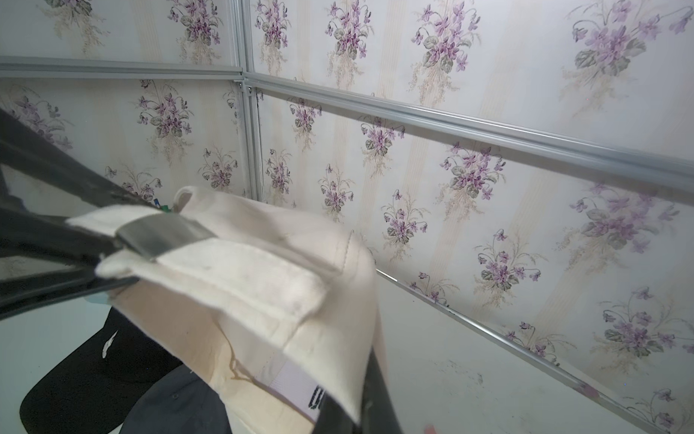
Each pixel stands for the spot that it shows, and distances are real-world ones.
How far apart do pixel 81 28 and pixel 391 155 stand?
64.1 cm

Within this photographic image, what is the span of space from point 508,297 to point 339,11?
0.682 meters

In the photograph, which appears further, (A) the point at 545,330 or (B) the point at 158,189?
(B) the point at 158,189

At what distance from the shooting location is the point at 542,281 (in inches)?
19.36

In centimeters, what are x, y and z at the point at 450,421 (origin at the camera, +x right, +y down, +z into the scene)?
(16.7, 30.6, 40.7)

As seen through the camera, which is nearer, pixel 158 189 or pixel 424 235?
pixel 424 235

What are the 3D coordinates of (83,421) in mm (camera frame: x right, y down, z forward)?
(-370, 267, 367)

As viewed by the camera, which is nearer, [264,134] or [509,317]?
[509,317]

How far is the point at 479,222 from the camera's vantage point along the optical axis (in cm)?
52.5

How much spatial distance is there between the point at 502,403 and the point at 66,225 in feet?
1.926

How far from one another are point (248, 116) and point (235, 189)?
0.227 metres

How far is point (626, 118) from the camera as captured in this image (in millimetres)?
350

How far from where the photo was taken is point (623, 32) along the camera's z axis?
1.071 feet

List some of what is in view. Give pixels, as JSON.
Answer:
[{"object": "metal buckle", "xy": [161, 232]}]

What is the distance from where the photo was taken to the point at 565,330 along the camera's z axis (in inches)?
19.55

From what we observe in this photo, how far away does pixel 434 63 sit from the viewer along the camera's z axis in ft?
1.545

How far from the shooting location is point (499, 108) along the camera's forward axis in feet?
1.432

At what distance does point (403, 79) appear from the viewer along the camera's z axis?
512 mm
